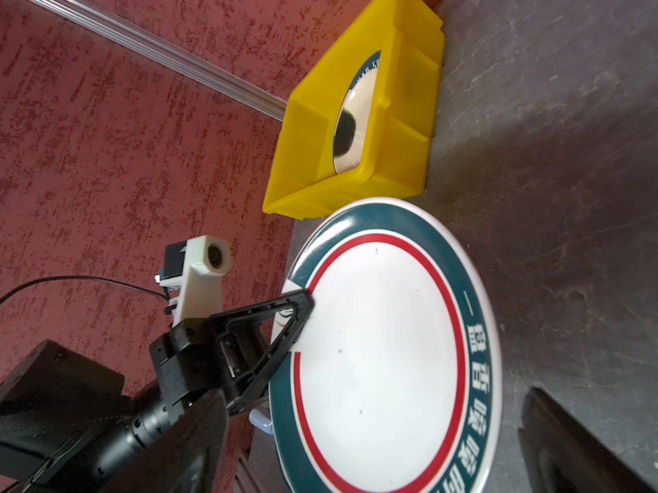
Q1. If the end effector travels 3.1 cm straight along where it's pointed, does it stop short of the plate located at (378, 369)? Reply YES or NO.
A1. YES

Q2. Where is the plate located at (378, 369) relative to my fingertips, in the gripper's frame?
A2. 0.7 cm right, then 7.2 cm down, then 7.6 cm forward

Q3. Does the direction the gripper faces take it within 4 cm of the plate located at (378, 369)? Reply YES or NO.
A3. NO

